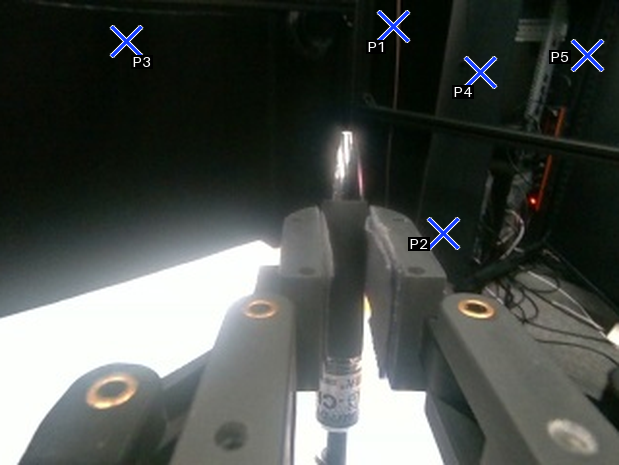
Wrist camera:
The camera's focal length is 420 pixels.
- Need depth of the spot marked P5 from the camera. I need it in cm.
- Approximately 148 cm.
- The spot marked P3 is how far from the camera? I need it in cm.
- Approximately 71 cm.
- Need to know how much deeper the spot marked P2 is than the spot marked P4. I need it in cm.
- Approximately 24 cm.
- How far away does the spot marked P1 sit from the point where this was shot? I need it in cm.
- Approximately 124 cm.
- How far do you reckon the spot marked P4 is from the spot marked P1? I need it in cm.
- Approximately 29 cm.
